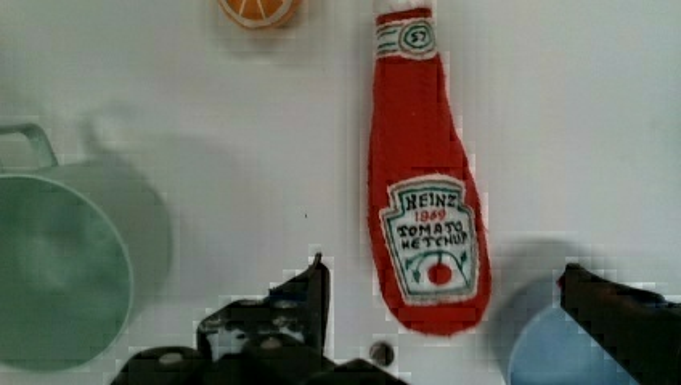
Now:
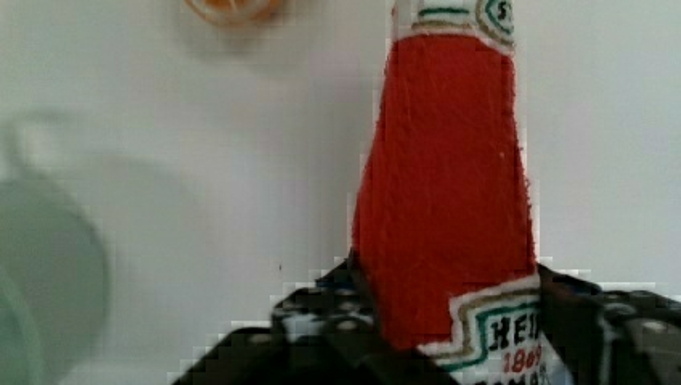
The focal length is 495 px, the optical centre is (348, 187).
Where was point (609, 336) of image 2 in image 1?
on the gripper
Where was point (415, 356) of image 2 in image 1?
on the gripper
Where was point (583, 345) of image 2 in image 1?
on the gripper
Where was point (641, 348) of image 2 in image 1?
on the gripper
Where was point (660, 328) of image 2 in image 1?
on the gripper
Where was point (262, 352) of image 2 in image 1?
on the gripper
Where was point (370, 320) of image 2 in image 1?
on the gripper
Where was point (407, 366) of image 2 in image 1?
on the gripper
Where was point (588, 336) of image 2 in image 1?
on the gripper
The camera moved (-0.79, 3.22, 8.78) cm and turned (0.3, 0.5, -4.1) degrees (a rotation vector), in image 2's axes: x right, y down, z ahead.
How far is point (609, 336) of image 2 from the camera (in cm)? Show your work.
Same point in image 1: it moves with the camera, so can't triangulate
Depth by eye ≈ 11.7 cm
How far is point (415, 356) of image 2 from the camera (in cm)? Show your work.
Same point in image 1: it moves with the camera, so can't triangulate
Depth by eye ≈ 9.0 cm
